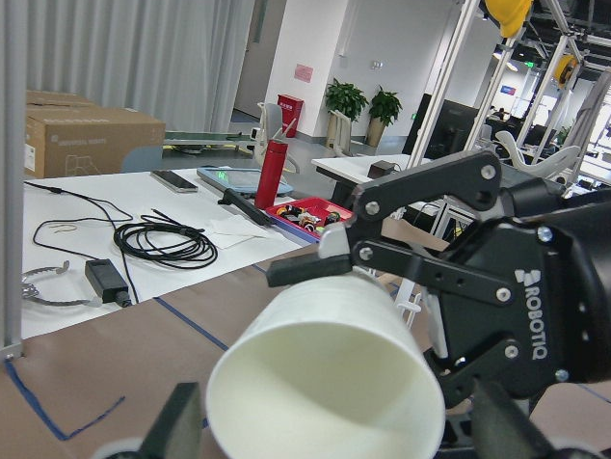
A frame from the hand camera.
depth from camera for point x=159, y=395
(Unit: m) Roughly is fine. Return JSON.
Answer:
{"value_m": 0.54}
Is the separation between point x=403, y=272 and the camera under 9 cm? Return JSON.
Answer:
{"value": false}
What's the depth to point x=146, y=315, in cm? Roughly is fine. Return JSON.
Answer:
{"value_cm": 67}
